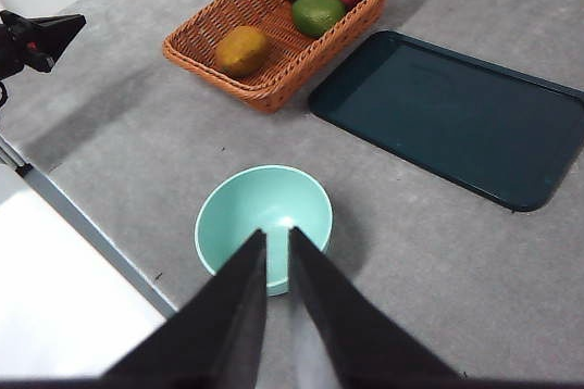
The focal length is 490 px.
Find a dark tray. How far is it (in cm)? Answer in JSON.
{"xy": [499, 130], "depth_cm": 49.3}
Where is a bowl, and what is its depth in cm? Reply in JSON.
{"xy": [272, 198], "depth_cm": 46.8}
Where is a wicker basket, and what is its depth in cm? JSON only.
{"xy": [256, 2], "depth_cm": 68.3}
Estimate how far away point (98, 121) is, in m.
0.633
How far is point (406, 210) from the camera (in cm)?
46.0
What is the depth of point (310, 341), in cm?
9.0
